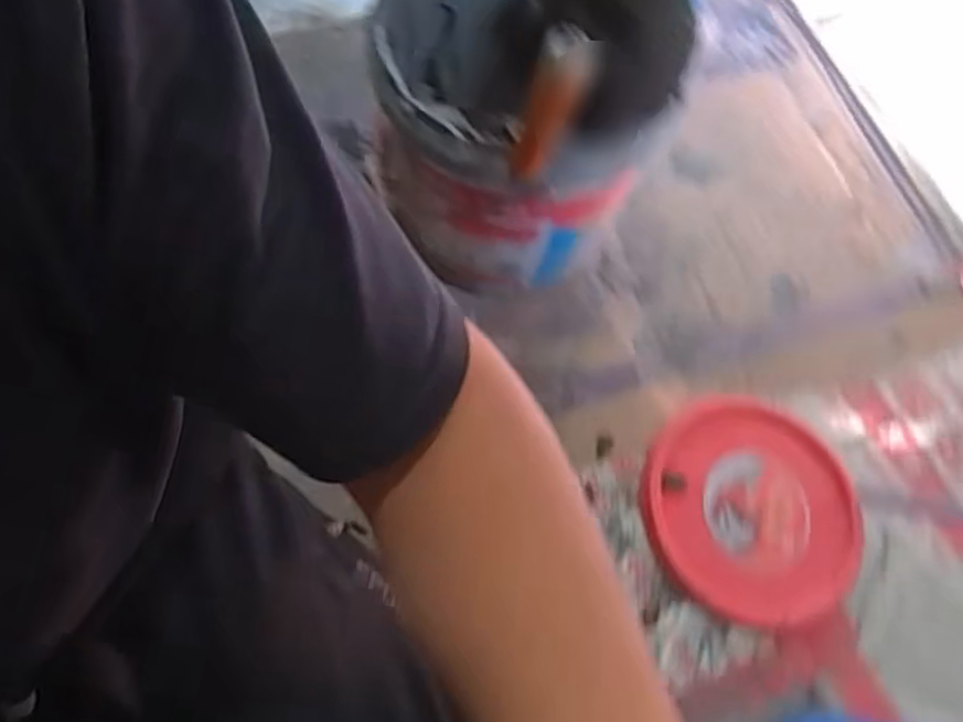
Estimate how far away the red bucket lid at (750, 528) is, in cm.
87.1
